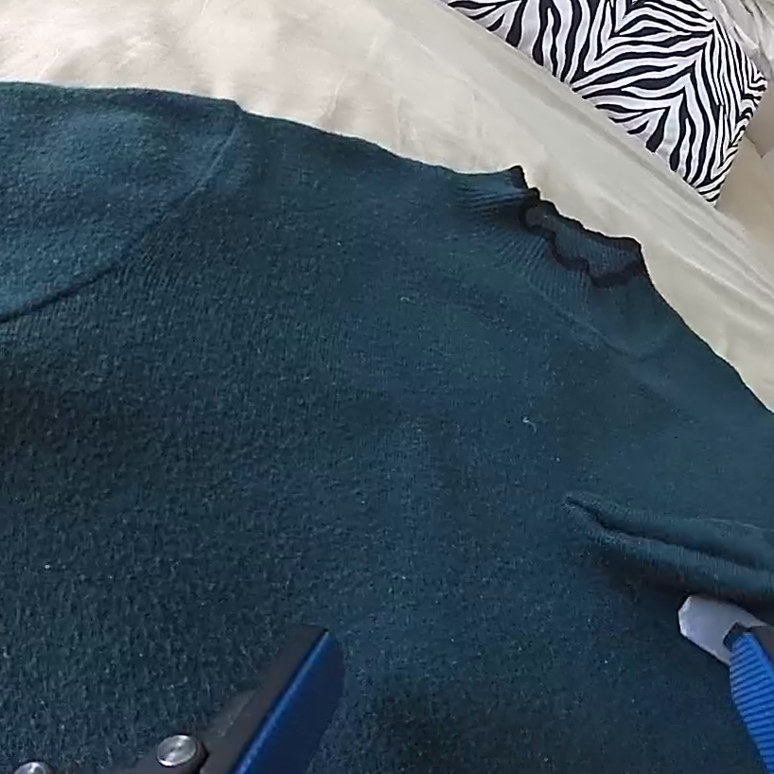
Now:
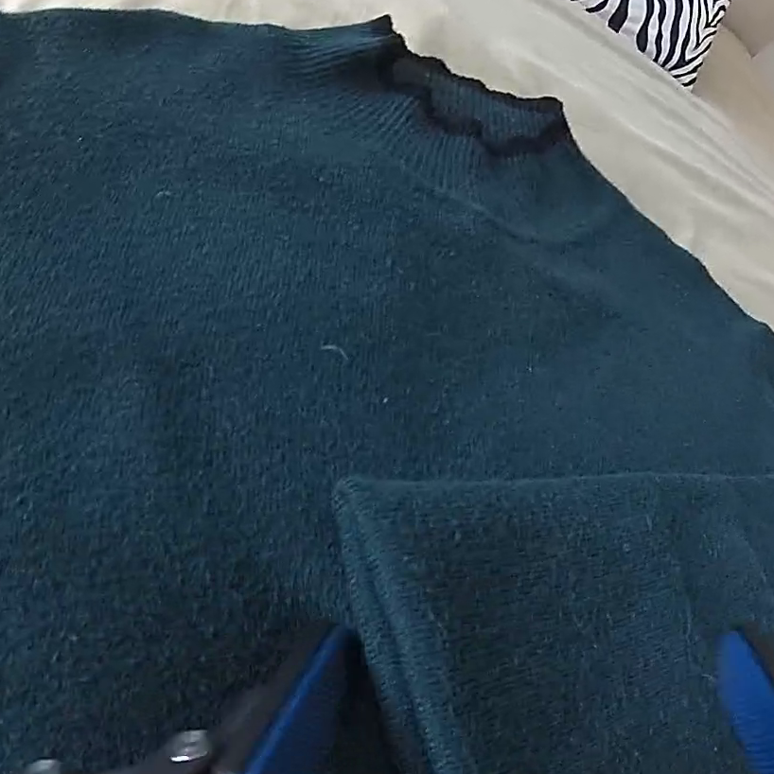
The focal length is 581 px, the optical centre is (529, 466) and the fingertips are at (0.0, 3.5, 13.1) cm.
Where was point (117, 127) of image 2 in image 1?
[361, 238]
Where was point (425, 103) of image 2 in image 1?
[552, 244]
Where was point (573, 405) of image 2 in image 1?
[660, 473]
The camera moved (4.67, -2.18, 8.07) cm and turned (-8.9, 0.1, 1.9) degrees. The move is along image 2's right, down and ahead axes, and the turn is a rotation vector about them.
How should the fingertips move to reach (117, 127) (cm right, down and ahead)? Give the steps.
In image 1: (361, 238)
Lens distortion: too large to triangulate
Estimated depth ≈ 11.2 cm
Right of the camera ≈ -11.7 cm
Down from the camera ≈ -9.7 cm
From the fingertips = (right, down, depth) - fingertips = (-11.7, -9.7, 11.2) - (0.0, 3.5, 13.1) = (-11.7, -13.2, -1.9) cm
Would the fingertips close on that exact spot? no
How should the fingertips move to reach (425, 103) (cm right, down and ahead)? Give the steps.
In image 1: (552, 244)
Lens distortion: too large to triangulate
Estimated depth ≈ 19.7 cm
Right of the camera ≈ -4.2 cm
Down from the camera ≈ -14.6 cm
From the fingertips = (right, down, depth) - fingertips = (-4.2, -14.6, 19.7) - (0.0, 3.5, 13.1) = (-4.2, -18.1, 6.6) cm
Would the fingertips close on that exact spot? no
